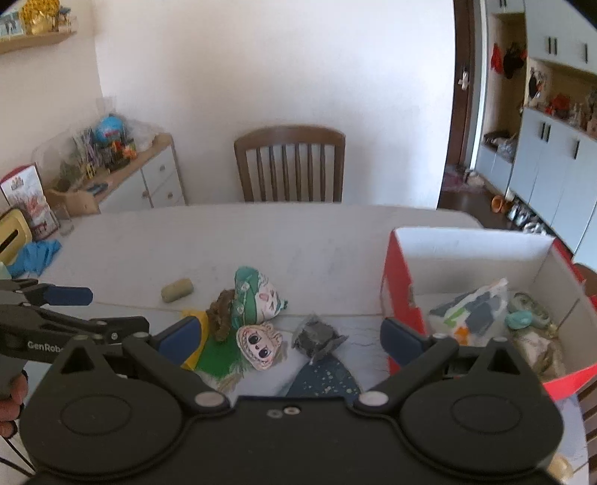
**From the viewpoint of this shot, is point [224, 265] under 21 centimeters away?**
no

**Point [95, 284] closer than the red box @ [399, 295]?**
no

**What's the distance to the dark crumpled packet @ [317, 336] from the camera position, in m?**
0.283 meters

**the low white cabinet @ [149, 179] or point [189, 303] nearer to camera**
point [189, 303]

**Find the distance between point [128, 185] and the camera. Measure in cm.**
78.6 centimeters

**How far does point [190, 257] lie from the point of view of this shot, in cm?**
44.4 centimeters

